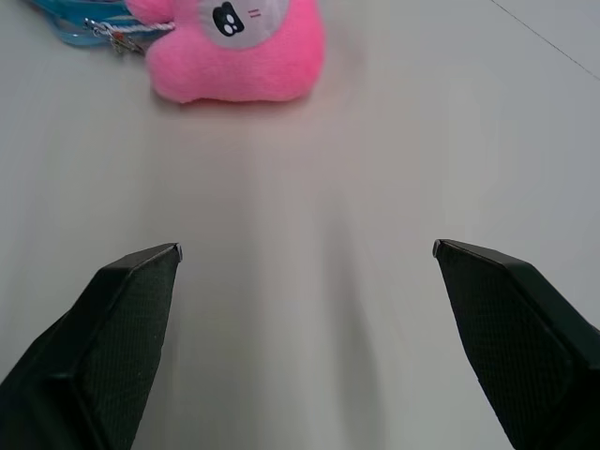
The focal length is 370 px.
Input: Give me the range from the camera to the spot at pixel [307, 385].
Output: Approx. 14.3 cm
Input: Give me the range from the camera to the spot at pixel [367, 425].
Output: Approx. 13.6 cm
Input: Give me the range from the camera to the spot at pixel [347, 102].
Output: Approx. 21.6 cm
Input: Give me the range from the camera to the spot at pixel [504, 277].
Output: Approx. 7.2 cm
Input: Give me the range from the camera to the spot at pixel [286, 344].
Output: Approx. 15.0 cm
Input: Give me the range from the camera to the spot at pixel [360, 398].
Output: Approx. 14.1 cm
